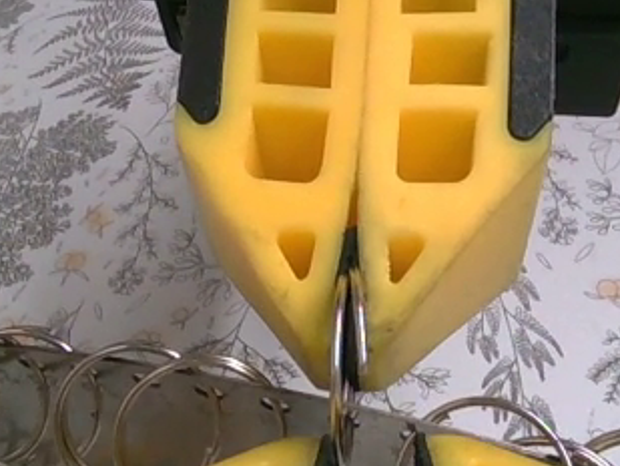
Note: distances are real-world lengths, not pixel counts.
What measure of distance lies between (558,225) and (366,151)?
10.73 inches

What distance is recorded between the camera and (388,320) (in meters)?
0.095

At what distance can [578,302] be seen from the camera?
322 millimetres

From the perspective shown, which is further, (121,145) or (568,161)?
(121,145)

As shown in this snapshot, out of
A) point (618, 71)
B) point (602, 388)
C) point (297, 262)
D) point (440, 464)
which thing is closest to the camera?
point (440, 464)

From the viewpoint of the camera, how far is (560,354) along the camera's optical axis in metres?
0.306

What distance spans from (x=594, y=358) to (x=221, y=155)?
0.242 metres

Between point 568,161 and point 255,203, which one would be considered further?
point 568,161

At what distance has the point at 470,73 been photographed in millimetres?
107

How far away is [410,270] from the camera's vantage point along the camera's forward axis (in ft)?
0.316

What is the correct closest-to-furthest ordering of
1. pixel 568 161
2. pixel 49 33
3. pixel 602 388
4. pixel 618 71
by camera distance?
1. pixel 618 71
2. pixel 602 388
3. pixel 568 161
4. pixel 49 33

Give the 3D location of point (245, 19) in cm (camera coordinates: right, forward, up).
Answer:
(-0.9, 10.8, 3.0)

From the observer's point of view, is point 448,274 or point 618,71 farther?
point 618,71

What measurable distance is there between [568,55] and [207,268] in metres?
0.248

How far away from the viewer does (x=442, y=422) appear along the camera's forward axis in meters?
0.291

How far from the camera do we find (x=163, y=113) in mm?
463

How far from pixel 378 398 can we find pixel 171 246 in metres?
0.136

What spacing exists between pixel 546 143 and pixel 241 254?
0.042 m

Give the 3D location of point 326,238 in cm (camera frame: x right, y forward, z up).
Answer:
(0.2, 9.8, -0.1)

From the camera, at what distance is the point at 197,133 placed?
0.104 meters

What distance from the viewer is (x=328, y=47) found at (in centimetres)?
10.6

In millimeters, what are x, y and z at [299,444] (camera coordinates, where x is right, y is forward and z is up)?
(-1, 88, -23)

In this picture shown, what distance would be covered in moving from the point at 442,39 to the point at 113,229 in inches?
12.65
